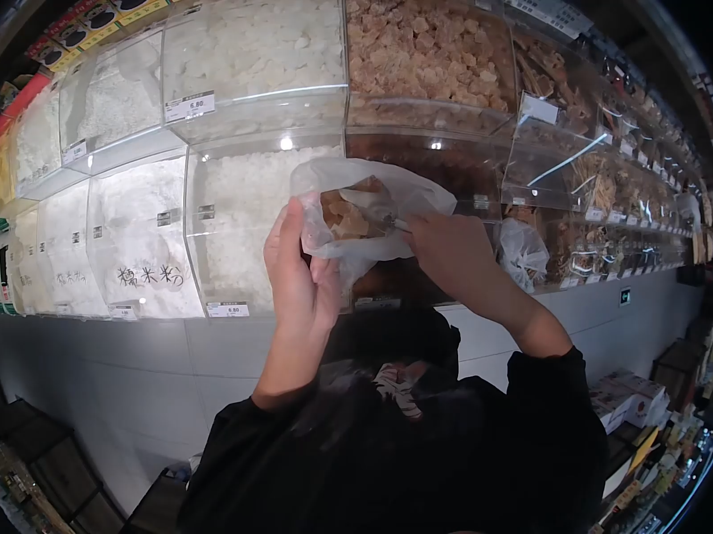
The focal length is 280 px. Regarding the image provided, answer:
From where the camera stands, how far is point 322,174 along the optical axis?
246 mm

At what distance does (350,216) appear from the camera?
16.04 inches

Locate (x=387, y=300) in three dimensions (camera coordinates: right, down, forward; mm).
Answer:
(68, 73, 602)

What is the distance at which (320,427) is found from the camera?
0.23 m

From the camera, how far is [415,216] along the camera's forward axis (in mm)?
325

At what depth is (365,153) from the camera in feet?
1.82

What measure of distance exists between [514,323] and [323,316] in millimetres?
228

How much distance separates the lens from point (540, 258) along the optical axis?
67.2cm

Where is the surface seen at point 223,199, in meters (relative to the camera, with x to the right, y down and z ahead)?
(-0.310, -0.163, 0.583)

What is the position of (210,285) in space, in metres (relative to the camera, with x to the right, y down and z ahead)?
(-0.346, 0.042, 0.588)

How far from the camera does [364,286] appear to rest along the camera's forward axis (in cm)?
58.5

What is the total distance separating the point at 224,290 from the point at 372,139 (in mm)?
486

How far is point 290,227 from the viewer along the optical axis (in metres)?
0.23

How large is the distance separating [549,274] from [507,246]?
0.35 metres

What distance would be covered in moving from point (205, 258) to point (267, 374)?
40.8cm

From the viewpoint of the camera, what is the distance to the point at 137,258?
54.5 cm
